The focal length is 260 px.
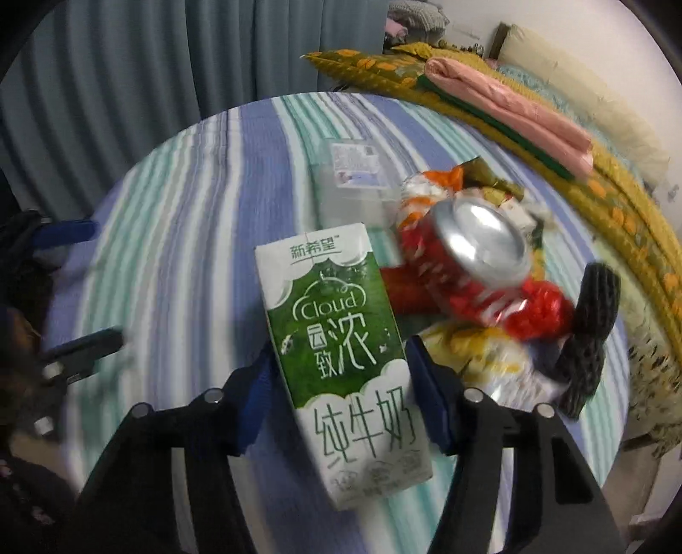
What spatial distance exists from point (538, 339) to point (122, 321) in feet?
1.072

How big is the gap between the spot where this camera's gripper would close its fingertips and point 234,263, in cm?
10.2

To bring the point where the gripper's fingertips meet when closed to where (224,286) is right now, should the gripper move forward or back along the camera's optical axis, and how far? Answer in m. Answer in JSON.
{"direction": "forward", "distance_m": 0.036}

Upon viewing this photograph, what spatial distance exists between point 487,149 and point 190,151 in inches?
16.48

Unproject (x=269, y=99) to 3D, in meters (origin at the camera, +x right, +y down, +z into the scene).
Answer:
(-0.112, -0.288, 0.331)

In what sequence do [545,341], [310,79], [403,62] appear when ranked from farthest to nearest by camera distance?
[310,79], [403,62], [545,341]

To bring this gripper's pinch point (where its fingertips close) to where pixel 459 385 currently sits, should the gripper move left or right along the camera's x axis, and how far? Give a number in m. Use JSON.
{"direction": "right", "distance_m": 0.040}

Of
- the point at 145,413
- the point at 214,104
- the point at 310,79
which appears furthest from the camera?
the point at 310,79

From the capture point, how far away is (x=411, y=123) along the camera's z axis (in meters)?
0.325

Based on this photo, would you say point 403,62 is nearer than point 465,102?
No

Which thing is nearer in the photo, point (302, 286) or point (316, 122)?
point (302, 286)

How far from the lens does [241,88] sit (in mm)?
945

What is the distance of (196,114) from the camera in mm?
872

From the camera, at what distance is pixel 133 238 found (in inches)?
6.93

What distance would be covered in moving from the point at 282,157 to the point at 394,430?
0.256 metres

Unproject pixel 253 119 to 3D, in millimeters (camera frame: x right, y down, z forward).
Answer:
(-117, -218, 290)

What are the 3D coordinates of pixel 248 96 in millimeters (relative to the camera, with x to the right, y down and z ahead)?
(-489, -987, 1073)

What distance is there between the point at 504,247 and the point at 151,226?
0.857 ft

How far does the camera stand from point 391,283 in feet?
0.504

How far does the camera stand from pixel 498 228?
113 mm

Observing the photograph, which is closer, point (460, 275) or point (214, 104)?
point (460, 275)

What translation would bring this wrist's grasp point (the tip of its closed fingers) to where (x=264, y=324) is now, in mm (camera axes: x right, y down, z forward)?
(-48, -10, 26)

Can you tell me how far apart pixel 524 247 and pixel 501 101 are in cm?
36.8

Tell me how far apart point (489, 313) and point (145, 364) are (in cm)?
20.7

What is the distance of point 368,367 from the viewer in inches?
3.51

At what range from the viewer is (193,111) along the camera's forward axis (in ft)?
2.761

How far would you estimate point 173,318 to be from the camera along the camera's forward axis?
148 millimetres
